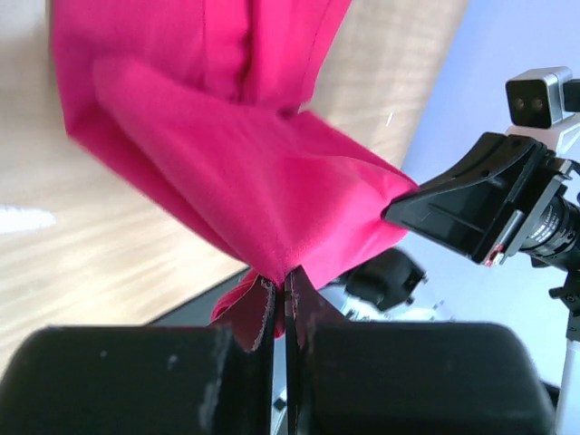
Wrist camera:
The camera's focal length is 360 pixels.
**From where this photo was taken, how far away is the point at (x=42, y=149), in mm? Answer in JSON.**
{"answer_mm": 182}

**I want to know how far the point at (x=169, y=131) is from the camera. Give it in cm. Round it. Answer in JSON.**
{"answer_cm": 18}

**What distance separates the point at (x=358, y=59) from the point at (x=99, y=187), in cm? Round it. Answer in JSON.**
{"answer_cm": 30}

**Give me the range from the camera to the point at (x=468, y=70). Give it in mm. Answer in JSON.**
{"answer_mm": 630}

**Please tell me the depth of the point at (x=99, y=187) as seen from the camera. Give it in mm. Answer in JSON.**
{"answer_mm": 218}

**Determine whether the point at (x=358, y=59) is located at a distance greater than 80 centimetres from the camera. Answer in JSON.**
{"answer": false}

